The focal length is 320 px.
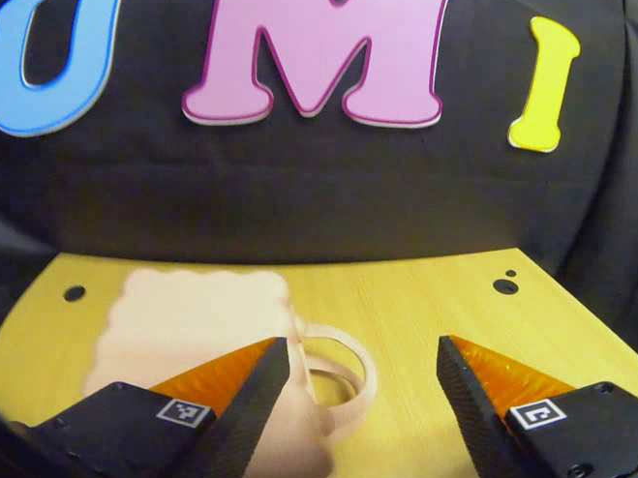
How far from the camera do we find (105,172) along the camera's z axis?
377 mm

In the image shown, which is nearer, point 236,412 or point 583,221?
point 236,412

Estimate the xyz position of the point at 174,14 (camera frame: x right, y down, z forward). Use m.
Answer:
(-0.194, -0.294, 0.251)

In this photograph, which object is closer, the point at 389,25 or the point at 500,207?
the point at 389,25

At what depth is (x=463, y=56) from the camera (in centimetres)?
32.1

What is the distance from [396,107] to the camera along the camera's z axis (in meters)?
0.362

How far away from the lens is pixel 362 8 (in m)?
0.271

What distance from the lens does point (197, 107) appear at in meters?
0.337

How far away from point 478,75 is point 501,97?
5.9cm

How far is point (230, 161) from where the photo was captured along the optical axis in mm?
397

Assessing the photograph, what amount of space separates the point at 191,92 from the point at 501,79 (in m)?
0.443

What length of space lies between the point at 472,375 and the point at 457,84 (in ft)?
1.364

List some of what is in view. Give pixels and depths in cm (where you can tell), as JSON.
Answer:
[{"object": "handle", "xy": [341, 374]}, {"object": "wooden table", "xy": [424, 303], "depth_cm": 53.4}, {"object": "suitcase", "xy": [201, 352]}]

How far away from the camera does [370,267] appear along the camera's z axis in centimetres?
57.6

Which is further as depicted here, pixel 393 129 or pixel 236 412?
pixel 393 129

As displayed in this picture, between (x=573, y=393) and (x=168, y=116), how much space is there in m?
0.455

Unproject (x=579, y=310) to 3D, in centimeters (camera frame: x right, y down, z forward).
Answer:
(57.0, 21.0, 50.0)

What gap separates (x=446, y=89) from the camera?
1.151 feet
